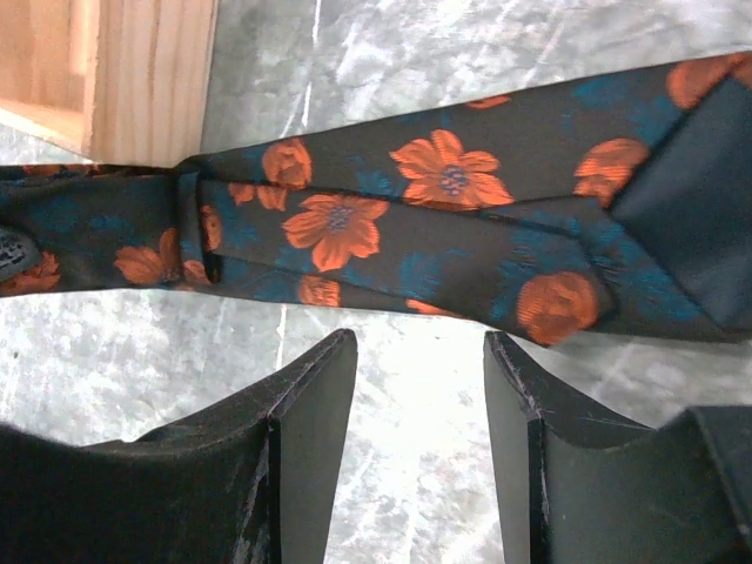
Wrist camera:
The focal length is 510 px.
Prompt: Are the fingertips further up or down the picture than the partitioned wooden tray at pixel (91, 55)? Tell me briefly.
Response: In the picture, the fingertips appear further down.

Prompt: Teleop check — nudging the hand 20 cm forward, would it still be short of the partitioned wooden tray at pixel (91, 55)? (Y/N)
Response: N

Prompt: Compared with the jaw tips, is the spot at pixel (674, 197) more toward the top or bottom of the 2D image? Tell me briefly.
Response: The spot at pixel (674, 197) is nearer the top of the 2D image than the jaw tips.

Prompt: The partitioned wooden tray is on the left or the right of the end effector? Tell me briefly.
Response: The answer is left.

